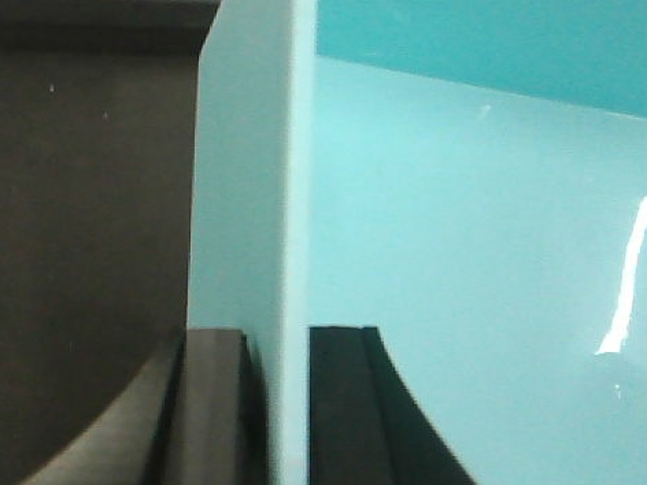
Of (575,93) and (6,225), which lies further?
(6,225)

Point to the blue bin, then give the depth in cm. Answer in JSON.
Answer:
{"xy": [484, 237], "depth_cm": 23.7}

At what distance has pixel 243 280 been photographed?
0.13m

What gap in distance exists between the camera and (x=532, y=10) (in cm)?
20.2

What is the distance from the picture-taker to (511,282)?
0.24 metres

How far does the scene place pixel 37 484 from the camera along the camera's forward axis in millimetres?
73

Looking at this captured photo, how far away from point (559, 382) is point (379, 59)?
125 mm

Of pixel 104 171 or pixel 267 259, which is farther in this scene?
pixel 104 171

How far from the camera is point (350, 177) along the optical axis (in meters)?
0.22

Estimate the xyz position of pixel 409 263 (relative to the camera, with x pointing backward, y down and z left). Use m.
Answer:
(-0.224, 0.007, -0.027)

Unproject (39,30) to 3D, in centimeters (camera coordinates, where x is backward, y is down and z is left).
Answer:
(-71.2, -23.4, 31.4)

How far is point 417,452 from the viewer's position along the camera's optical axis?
8.1 cm

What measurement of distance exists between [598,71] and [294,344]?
0.20m

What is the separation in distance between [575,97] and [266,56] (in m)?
0.18

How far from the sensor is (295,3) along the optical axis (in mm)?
108

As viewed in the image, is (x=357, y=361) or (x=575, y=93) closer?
(x=357, y=361)

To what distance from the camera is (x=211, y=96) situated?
19.4 cm
